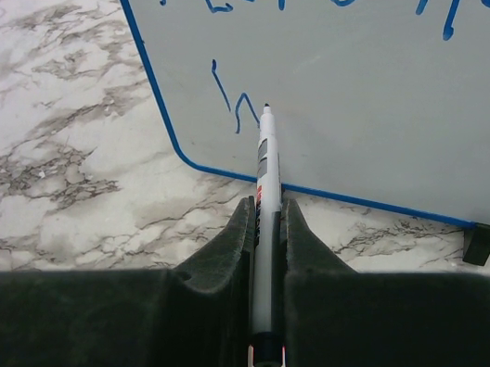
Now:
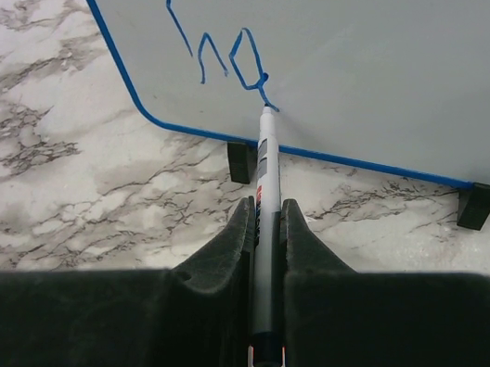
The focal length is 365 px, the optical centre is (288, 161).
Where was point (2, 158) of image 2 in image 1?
[49, 194]
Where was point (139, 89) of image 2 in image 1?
[180, 136]
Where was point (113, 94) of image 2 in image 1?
[151, 137]
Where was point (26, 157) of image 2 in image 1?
[71, 192]
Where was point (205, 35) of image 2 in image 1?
[243, 95]
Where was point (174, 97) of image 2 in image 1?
[211, 144]
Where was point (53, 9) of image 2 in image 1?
[98, 61]
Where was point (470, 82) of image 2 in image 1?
[468, 137]
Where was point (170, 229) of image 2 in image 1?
hidden
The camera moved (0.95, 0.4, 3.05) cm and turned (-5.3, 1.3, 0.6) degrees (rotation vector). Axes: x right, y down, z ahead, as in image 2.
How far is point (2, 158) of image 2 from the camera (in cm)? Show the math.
In image 1: (49, 194)
Lens distortion: too large to triangulate
Depth ~ 29.8 cm
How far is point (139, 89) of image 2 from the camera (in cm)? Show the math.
In image 1: (180, 136)
Lens distortion: small
Corrected for the turn = (180, 136) rotated by (5.3, -1.3, -0.6) degrees = (169, 103)
Parallax in x = 169 - 139 = 30 px
Pixels from centre = 169 - 288 = -119 px
Depth = (focal length * move right - pixels from centre * move ahead) / parallax = (365 * 0.95 - (-119) * 3.05) / 30 = (346.75 - (-362.95)) / 30 = 709.7 / 30 = 23.7 cm
